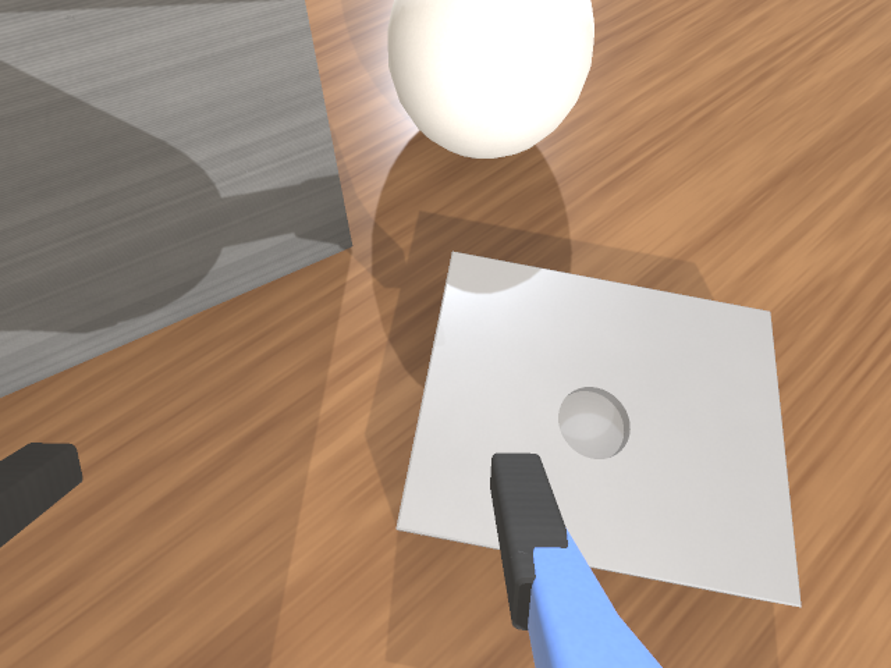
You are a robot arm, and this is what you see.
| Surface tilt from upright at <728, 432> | 90° |
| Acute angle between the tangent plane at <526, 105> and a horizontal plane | 77° |
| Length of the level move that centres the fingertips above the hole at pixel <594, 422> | 8 cm |
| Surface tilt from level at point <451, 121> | 89° |
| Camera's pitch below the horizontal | 67° |
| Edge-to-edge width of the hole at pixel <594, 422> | 2 cm |
